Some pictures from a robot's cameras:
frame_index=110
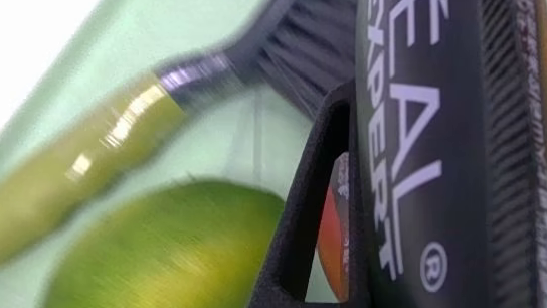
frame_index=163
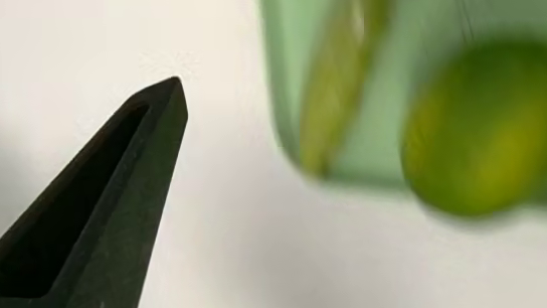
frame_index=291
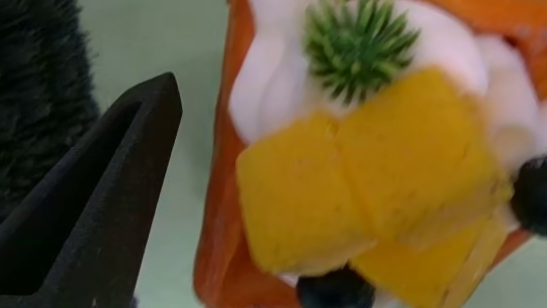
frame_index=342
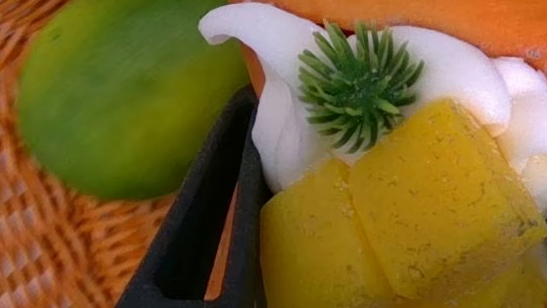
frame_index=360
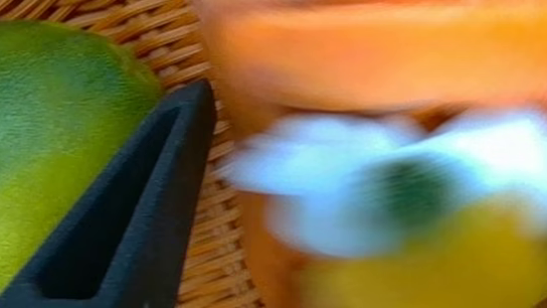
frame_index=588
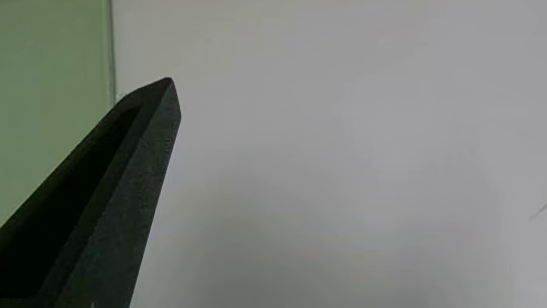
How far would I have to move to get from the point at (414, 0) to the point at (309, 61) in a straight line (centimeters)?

About 6.7 centimeters, straight-line.

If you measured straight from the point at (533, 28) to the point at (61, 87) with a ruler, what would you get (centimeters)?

Best guess: 25.8 centimeters.

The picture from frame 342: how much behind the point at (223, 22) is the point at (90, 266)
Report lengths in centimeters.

The point at (90, 266) is 16.0 centimeters farther back.

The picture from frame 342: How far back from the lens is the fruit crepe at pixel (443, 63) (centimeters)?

Looks like 9.1 centimeters.

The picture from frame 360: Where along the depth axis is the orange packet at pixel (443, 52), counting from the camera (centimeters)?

Depth: 9.7 centimeters.

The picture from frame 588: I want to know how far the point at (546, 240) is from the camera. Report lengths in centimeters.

The depth is 27.7 centimeters.

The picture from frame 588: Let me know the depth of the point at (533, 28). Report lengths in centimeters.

31.9 centimeters.

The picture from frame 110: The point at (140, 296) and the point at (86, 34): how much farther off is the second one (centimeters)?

Around 13.5 centimeters deeper.

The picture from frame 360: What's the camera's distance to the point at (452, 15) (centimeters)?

It's about 9.5 centimeters away.

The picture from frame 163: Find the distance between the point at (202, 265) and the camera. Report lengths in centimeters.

About 44.0 centimeters.

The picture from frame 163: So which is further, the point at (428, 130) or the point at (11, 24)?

The farther one is the point at (11, 24).

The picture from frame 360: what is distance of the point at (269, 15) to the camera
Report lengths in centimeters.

Estimated at 10.1 centimeters.

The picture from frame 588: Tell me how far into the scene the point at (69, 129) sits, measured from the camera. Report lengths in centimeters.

Roughly 36.8 centimeters.

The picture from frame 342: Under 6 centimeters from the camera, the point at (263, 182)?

No

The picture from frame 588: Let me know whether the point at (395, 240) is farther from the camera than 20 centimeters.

Yes

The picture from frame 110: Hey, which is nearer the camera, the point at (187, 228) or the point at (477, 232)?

That would be the point at (477, 232).

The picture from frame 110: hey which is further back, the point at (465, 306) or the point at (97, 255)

The point at (97, 255).

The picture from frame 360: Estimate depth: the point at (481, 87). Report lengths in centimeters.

It's about 9.8 centimeters away.

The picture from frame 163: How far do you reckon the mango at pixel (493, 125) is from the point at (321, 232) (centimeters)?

It's about 16.3 centimeters.

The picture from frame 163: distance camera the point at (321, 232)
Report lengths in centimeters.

Somewhere near 36.9 centimeters.

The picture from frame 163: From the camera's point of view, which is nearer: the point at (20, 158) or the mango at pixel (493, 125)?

The closer one is the mango at pixel (493, 125).

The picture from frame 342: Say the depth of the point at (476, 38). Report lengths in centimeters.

I'd say 9.6 centimeters.

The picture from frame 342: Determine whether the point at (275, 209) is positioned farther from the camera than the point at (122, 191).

No

